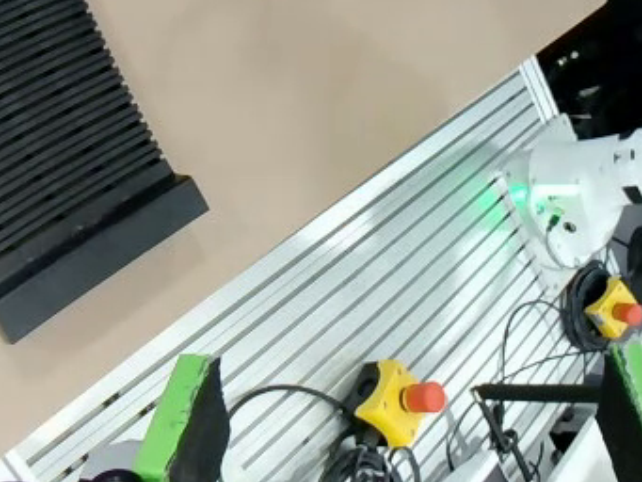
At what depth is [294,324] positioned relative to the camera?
2.562 ft

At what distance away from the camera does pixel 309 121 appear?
632mm

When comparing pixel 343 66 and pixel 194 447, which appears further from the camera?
pixel 343 66

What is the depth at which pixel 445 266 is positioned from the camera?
36.91 inches

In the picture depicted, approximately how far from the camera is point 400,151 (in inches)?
27.57

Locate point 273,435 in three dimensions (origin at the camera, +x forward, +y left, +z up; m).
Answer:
(0.749, 0.056, -0.218)

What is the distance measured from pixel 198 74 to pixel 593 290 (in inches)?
33.35

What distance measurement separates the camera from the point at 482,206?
995 mm

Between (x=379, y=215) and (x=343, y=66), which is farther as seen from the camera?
(x=379, y=215)

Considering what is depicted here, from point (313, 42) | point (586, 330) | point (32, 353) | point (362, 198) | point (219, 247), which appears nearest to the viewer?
point (32, 353)

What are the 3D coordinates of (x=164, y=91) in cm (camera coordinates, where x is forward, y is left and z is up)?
(54.4, 13.0, 12.0)

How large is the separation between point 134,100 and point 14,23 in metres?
0.118

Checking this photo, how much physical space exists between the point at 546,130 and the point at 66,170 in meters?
0.846

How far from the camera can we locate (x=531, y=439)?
1.020 metres

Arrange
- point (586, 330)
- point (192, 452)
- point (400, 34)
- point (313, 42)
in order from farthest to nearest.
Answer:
point (586, 330)
point (400, 34)
point (313, 42)
point (192, 452)

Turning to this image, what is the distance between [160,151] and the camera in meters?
0.511

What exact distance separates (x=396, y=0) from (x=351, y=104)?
147mm

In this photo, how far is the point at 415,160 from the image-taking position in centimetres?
92.1

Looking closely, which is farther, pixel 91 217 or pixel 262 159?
pixel 262 159

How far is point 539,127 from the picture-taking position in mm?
1102

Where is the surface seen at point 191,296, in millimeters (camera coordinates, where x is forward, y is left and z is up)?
(544, 105, -45)

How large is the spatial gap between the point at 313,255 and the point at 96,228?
37.1 centimetres

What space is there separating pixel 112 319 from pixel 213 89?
0.693 feet
